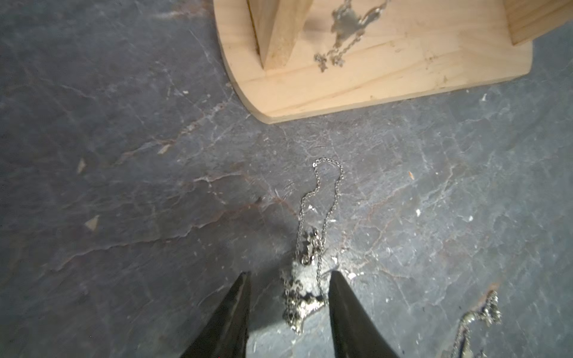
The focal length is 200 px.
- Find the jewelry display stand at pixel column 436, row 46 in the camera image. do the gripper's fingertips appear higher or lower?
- lower
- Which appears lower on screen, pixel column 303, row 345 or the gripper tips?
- pixel column 303, row 345
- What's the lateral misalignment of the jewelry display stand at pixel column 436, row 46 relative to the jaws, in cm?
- 10.2cm to the right
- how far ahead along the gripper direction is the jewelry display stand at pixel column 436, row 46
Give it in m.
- 0.098m
